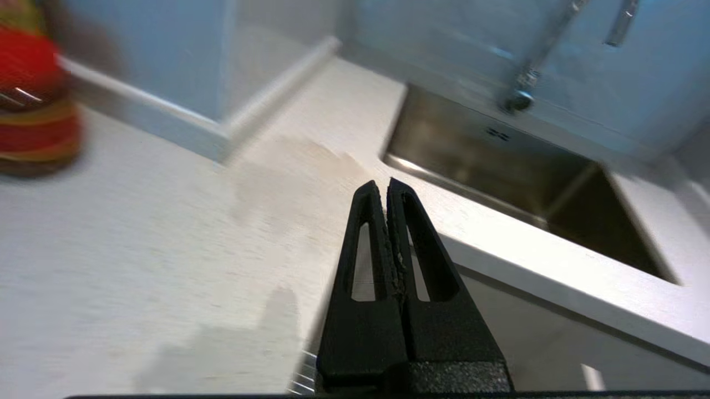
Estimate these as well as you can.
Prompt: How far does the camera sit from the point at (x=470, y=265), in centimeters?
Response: About 43.1 centimeters from the camera.

